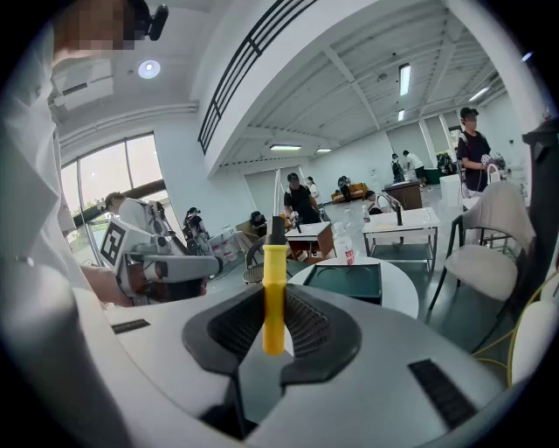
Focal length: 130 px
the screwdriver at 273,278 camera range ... 101 millimeters
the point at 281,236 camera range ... 109 millimeters
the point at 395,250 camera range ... 1125 millimeters
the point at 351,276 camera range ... 382 millimeters
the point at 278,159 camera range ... 5119 millimeters
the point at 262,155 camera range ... 4226 millimeters
